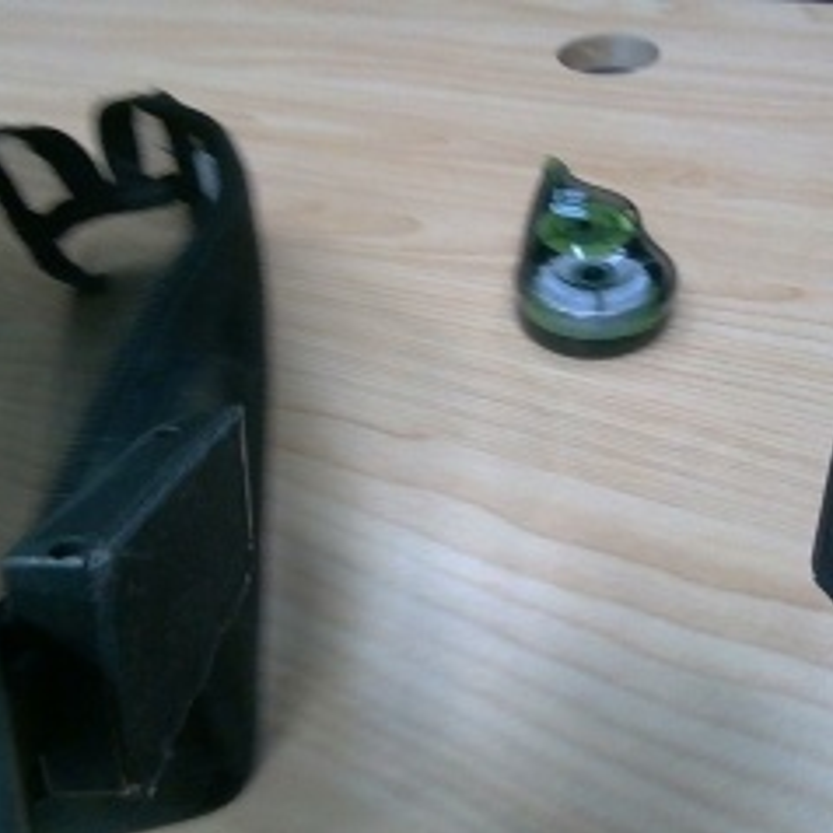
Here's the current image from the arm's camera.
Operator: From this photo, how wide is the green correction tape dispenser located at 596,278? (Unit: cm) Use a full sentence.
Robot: In reality, the green correction tape dispenser located at 596,278 is 4.7 cm wide.
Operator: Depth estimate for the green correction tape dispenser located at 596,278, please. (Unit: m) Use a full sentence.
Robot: The depth of the green correction tape dispenser located at 596,278 is 0.227 m.
